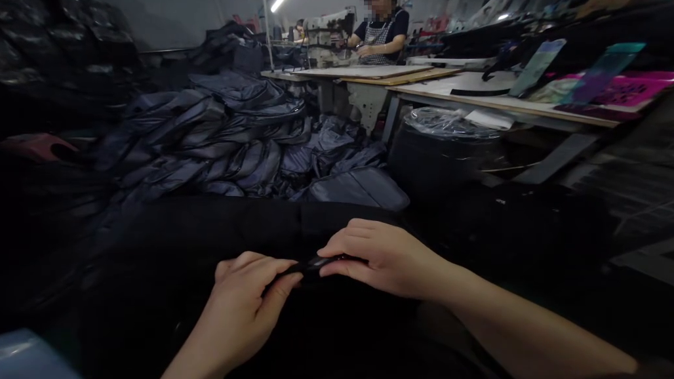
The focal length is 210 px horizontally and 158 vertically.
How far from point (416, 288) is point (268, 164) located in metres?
1.134

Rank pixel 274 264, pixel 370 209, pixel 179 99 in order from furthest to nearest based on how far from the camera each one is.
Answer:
pixel 179 99, pixel 370 209, pixel 274 264

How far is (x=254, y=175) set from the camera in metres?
1.138

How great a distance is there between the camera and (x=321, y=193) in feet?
2.705

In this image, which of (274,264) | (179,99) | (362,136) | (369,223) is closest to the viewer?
(274,264)

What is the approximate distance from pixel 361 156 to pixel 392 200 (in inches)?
15.66

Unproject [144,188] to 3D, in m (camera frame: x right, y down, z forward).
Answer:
(-1.032, -0.011, 1.024)

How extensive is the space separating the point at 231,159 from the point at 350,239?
1.144m

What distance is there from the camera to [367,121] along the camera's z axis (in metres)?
1.347

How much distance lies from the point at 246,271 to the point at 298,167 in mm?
1044

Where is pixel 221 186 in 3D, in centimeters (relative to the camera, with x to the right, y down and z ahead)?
(-62.2, -2.1, 106.8)

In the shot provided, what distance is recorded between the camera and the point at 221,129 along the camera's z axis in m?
1.063

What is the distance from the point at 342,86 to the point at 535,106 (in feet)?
5.440

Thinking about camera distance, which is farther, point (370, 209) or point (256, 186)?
point (256, 186)

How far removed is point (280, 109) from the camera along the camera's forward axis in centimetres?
119.8

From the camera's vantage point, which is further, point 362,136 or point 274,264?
point 362,136

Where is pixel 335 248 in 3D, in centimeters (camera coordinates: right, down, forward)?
(-0.2, 7.6, 20.4)

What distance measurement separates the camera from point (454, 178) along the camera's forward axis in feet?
3.222

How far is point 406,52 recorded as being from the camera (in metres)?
5.215

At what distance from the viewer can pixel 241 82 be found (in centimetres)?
124.1

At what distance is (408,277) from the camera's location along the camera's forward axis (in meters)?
0.185

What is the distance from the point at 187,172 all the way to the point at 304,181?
64.6cm

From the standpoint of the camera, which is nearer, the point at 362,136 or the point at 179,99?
the point at 179,99
